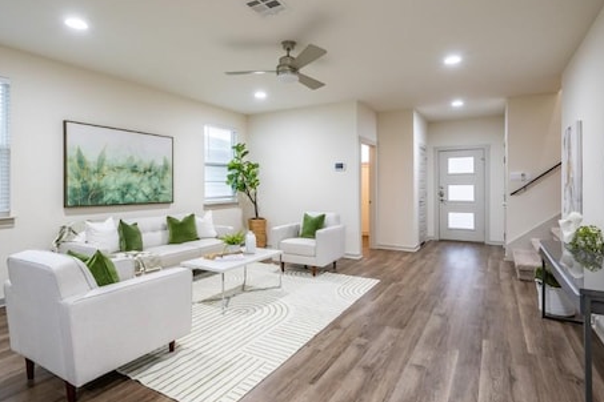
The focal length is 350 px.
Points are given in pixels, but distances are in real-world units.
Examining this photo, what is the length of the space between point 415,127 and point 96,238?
5.70 m

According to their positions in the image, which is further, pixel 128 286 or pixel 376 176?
pixel 376 176

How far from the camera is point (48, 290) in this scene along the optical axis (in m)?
2.05

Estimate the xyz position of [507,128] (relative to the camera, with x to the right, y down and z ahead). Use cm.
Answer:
(341, -123, 587)

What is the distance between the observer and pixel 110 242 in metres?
4.30

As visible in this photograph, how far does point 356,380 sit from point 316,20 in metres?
2.92

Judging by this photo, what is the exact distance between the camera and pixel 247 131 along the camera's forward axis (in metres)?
7.17

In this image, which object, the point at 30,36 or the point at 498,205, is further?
the point at 498,205

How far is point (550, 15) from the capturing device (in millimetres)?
3041

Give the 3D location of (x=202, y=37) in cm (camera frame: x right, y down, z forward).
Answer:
(-101, -166, 347)

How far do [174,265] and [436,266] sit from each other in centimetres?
388

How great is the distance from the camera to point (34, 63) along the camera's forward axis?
12.7ft

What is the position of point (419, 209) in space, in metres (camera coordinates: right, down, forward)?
(2.38, 0.15, 7.26)

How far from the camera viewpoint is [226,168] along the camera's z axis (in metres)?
6.70

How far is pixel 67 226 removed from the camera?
4.23 metres

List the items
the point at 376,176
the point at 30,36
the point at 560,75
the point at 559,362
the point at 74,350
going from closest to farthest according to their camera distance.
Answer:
the point at 74,350 → the point at 559,362 → the point at 30,36 → the point at 560,75 → the point at 376,176

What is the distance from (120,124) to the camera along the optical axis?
4845mm

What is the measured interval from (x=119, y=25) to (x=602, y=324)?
4.96 metres

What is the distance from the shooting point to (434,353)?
2786 mm

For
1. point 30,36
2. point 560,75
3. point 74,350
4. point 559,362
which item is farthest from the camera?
point 560,75

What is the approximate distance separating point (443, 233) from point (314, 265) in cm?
448

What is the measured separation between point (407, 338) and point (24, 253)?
9.51 feet
